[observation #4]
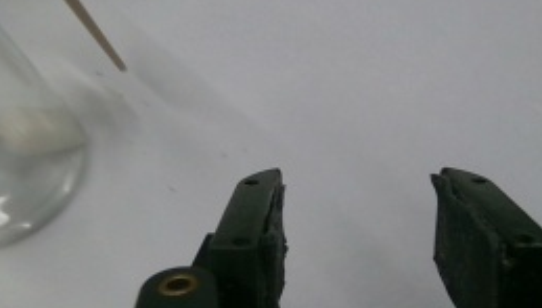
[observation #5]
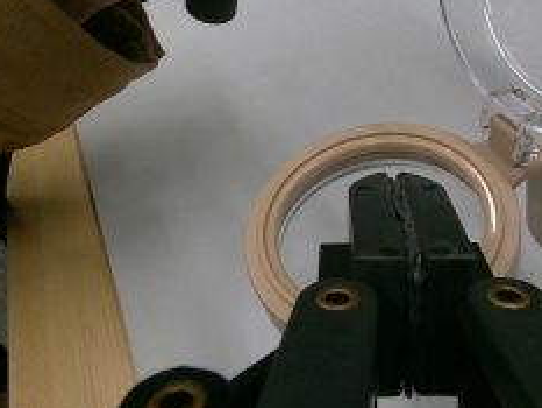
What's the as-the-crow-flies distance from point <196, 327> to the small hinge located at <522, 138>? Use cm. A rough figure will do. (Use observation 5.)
roughly 17 cm
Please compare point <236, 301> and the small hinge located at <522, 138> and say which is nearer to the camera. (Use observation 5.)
the small hinge located at <522, 138>
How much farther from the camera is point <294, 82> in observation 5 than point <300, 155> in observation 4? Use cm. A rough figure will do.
13 cm
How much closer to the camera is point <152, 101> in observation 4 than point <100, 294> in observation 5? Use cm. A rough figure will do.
4 cm
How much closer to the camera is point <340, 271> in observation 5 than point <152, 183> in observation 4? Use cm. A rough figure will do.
13 cm
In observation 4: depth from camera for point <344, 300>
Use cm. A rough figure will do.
roughly 17 cm
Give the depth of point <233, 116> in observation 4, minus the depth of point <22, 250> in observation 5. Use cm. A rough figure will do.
-9 cm
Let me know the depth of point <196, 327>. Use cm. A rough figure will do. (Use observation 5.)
roughly 25 cm
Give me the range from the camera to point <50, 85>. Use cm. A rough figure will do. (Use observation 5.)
roughly 23 cm
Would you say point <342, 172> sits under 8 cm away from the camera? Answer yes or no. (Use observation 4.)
no
